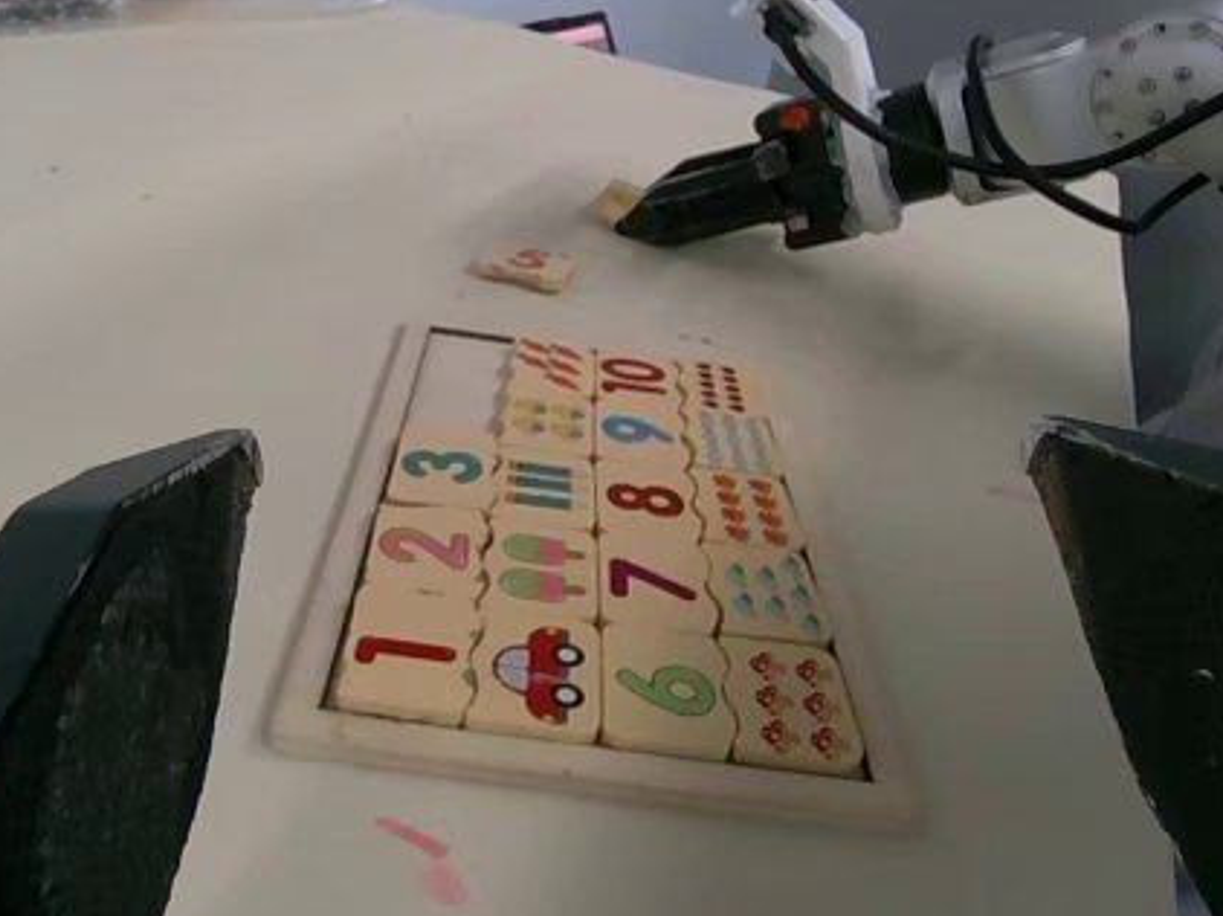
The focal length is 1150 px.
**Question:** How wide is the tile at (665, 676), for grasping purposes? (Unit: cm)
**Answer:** 2.6

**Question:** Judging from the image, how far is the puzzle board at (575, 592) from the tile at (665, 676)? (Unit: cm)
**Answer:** 3.2

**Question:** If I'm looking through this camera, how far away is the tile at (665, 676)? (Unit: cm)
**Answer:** 24.8

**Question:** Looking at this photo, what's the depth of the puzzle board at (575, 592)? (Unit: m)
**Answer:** 0.270

